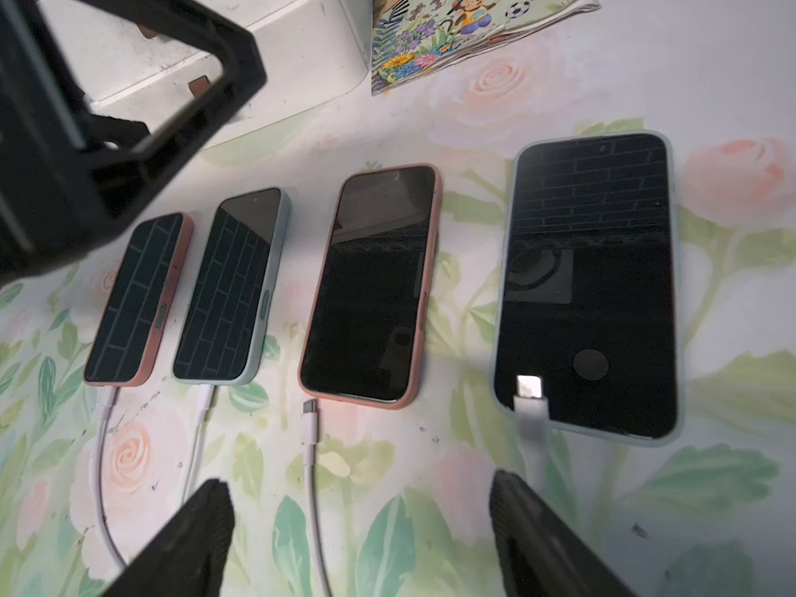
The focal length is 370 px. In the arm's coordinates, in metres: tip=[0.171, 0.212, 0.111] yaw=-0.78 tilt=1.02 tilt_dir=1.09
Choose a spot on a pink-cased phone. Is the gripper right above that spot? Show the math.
Pink-cased phone: pixel (402, 402)
Going straight down, the gripper lands at: (446, 493)
Error right in the image ≈ -0.017 m
Error up in the image ≈ 0.039 m
Image right, in the arm's axes = (cos(yaw), sin(yaw)) = (cos(-0.78), sin(-0.78)) = (0.711, -0.703)
Image up, in the arm's axes = (-sin(yaw), cos(yaw)) = (0.703, 0.711)
Move = error right × image right + error up × image up = -0.017 × (0.711, -0.703) + 0.039 × (0.703, 0.711) = (0.015, 0.040) m
Goal = tip + move = (0.171, 0.212) + (0.015, 0.040) = (0.186, 0.252) m
Distance to move = √(0.015² + 0.040²) = 0.043 m
Lined up (within 0.02 m)? 0.043 ≥ 0.02, so no
